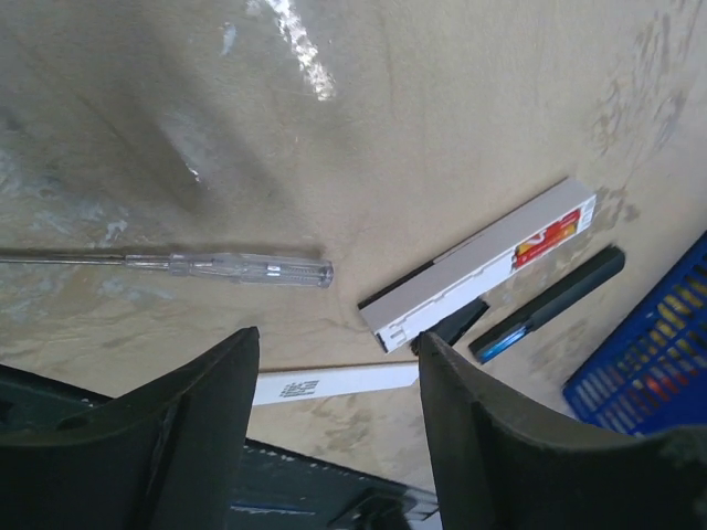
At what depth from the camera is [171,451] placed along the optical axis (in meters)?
0.078

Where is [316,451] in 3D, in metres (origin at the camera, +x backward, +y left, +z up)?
(-0.363, 0.037, -0.155)

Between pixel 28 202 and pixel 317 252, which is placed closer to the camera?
pixel 28 202

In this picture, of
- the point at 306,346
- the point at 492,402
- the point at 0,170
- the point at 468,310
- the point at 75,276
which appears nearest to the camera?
the point at 492,402

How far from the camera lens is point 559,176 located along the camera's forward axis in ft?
0.831

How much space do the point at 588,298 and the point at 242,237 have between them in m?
0.372

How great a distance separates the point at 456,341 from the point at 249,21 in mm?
258

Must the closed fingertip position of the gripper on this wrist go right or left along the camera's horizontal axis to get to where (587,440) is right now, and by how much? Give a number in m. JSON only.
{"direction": "right", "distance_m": 0.041}

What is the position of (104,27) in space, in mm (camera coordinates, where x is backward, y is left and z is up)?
(-110, 66, 62)

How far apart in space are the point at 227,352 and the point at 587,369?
596 millimetres

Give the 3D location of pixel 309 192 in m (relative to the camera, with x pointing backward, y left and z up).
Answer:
(-0.177, 0.021, 0.031)

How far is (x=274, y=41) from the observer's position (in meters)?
0.131

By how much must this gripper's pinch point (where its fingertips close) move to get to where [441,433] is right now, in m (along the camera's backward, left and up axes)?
(0.040, -0.028, -0.017)

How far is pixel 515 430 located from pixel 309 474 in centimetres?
35.6

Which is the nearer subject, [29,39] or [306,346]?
[29,39]

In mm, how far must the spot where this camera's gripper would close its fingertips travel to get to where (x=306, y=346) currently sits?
107

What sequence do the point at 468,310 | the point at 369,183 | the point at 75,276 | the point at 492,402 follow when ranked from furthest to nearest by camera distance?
the point at 468,310 > the point at 369,183 > the point at 75,276 > the point at 492,402

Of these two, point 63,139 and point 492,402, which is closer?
point 492,402

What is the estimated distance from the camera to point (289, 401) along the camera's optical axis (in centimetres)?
28.5

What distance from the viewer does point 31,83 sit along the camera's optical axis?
4.36 inches

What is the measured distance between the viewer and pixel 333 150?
16.8 centimetres

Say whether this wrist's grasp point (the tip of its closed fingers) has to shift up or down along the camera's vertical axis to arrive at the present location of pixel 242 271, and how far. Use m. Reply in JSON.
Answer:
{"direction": "up", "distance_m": 0.023}

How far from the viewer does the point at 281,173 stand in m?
0.164

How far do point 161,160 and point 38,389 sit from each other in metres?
0.115

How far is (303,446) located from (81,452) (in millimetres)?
316

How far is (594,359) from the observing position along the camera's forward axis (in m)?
0.576

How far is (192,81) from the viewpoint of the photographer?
128 mm
